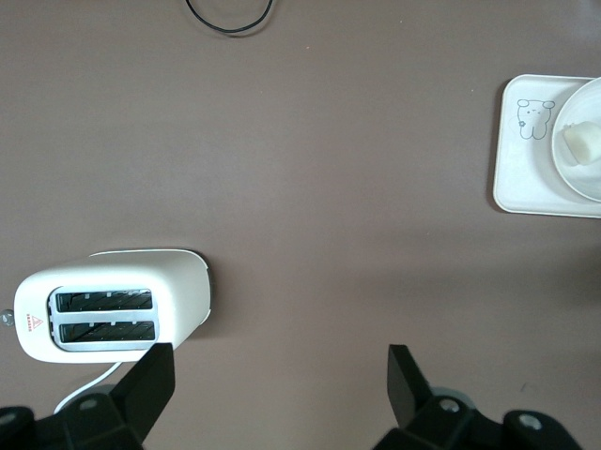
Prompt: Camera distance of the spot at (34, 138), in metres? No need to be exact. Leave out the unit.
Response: 0.62

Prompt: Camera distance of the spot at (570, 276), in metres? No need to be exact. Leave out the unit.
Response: 0.61

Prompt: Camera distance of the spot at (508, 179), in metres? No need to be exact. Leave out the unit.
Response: 0.60

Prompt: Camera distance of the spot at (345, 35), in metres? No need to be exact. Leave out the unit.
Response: 0.59

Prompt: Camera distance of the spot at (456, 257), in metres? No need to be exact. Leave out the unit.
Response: 0.61

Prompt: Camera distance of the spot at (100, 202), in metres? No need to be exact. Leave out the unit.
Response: 0.62

